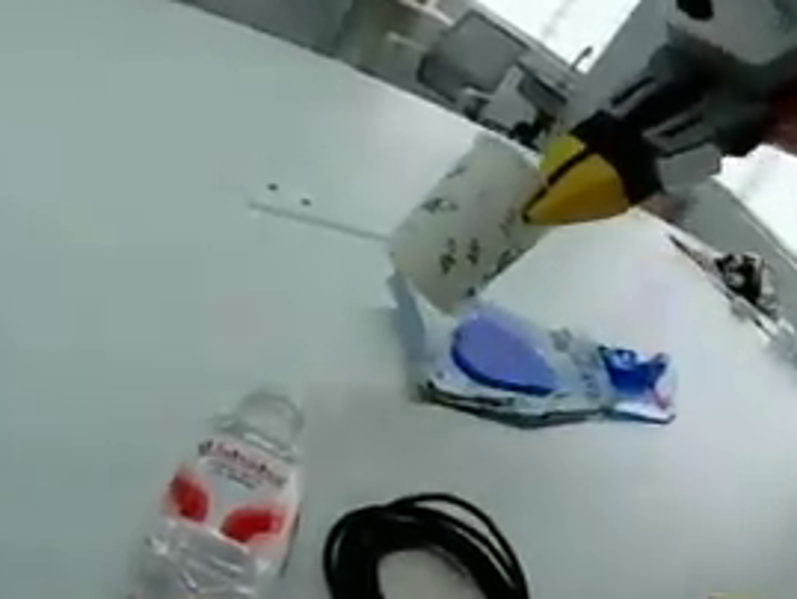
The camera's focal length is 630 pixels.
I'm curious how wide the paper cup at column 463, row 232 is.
approx. 0.05 m

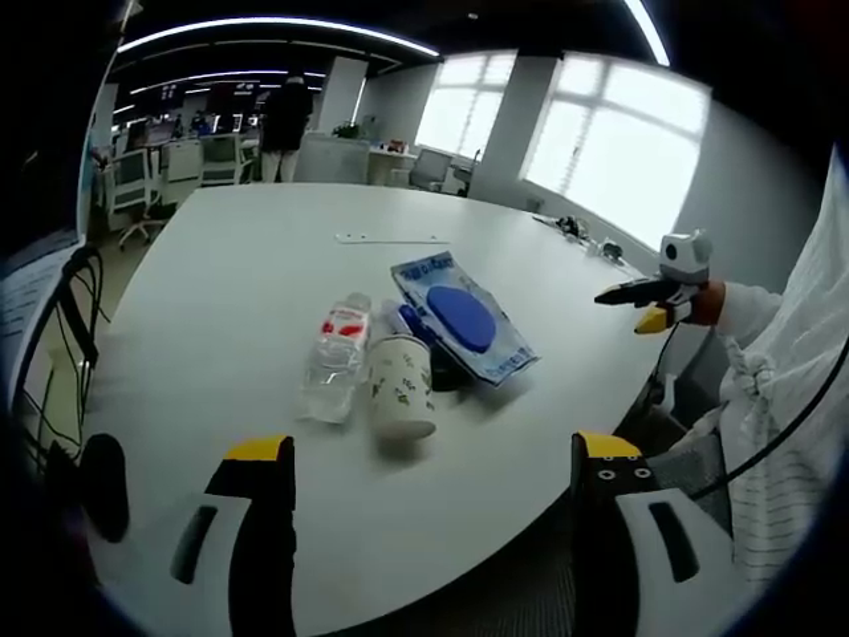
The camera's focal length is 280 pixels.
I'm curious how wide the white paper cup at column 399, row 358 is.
approx. 0.05 m

